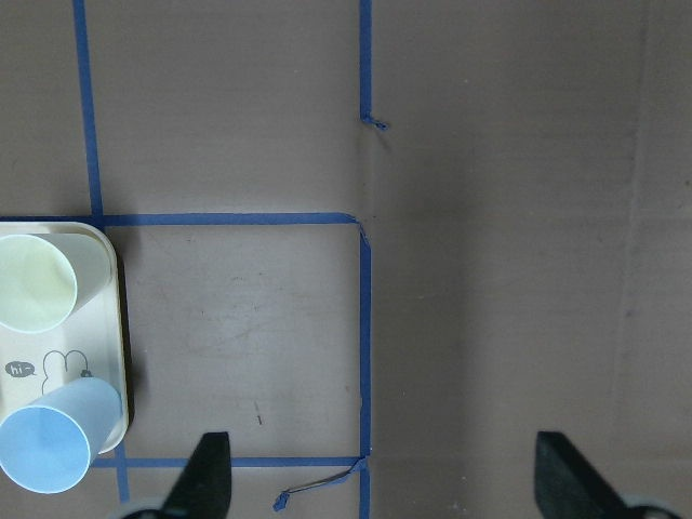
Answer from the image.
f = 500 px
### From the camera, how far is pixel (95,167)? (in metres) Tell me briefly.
I'd estimate 0.444 m.

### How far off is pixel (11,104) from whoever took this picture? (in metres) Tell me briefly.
Looks like 0.433 m.

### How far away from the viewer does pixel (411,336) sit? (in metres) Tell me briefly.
Approximately 0.471 m.

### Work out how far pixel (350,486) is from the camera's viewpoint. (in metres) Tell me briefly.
I'd estimate 0.498 m.

